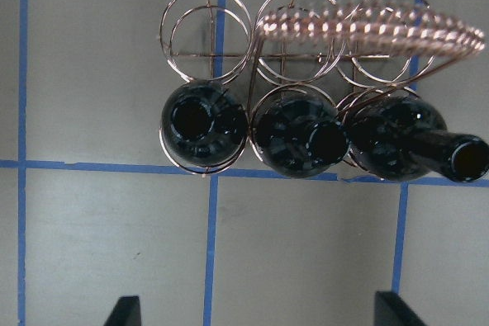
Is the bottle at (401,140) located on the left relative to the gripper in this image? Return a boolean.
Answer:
false
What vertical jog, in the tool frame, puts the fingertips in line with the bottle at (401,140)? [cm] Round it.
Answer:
up by 6 centimetres
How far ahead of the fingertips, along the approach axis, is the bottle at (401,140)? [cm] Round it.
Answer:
about 14 centimetres
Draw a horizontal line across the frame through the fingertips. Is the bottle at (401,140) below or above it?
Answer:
above
